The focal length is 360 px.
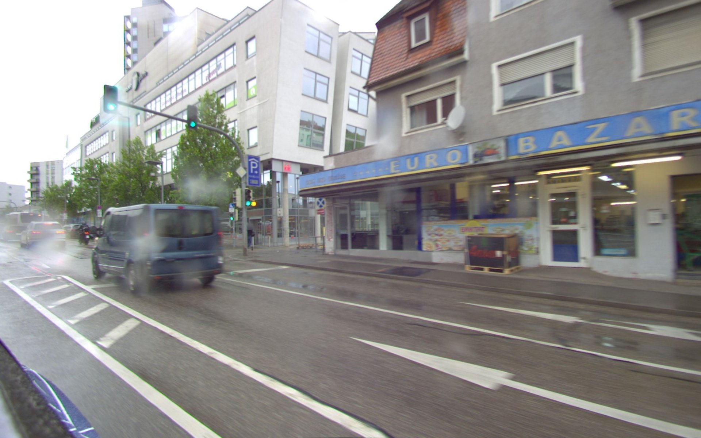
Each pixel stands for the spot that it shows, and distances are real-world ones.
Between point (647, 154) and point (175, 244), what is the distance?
998cm

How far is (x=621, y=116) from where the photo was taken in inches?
300

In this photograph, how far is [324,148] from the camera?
1345 inches

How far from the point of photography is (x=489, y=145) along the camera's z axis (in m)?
9.50

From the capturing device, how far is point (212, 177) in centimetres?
2850

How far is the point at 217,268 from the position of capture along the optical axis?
7.71 m

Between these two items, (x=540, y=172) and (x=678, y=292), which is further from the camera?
(x=540, y=172)

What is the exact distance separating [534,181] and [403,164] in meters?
3.71

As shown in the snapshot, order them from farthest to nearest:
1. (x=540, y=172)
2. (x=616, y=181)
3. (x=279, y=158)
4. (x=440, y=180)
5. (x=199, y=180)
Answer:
(x=279, y=158) → (x=199, y=180) → (x=440, y=180) → (x=540, y=172) → (x=616, y=181)

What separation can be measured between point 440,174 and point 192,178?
22.7m

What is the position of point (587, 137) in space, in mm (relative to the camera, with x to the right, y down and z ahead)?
(5361, -1733, 8056)

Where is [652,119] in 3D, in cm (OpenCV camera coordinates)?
(614, -192, 729)

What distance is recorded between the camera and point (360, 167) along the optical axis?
12742 millimetres

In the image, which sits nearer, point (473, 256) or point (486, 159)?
point (486, 159)

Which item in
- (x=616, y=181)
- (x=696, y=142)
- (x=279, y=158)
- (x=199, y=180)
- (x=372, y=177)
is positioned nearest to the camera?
(x=696, y=142)

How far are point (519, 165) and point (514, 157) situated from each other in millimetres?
254

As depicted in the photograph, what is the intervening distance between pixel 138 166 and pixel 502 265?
42.3 m

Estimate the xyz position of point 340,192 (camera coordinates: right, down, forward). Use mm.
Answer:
(-154, -920, 13745)

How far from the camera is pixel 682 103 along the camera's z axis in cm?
700

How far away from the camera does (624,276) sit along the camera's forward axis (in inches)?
341

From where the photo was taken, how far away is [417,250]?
12.9 m

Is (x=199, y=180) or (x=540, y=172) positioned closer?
(x=540, y=172)

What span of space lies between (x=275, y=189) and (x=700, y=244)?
28.1 m
